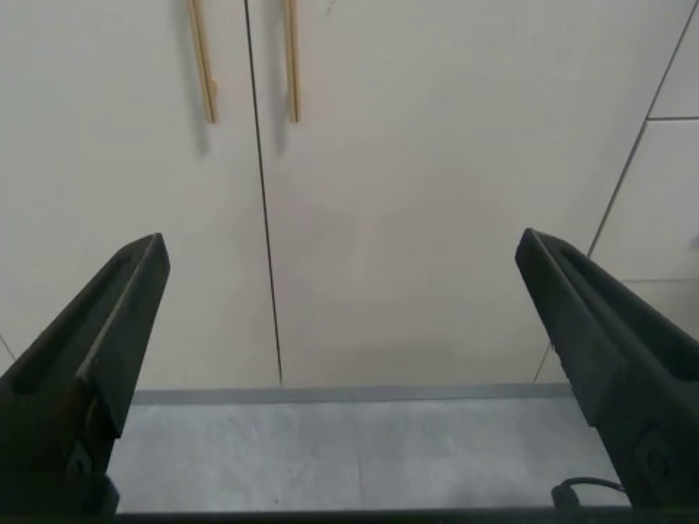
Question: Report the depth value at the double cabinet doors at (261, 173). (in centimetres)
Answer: 50.2 cm

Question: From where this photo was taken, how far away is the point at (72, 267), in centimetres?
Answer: 54.9 cm

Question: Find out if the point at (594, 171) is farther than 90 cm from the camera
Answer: No

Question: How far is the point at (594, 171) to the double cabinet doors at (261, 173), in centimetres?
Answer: 36.4 cm

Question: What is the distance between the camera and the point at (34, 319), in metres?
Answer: 0.592 m

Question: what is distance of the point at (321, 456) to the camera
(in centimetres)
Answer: 74.1 cm

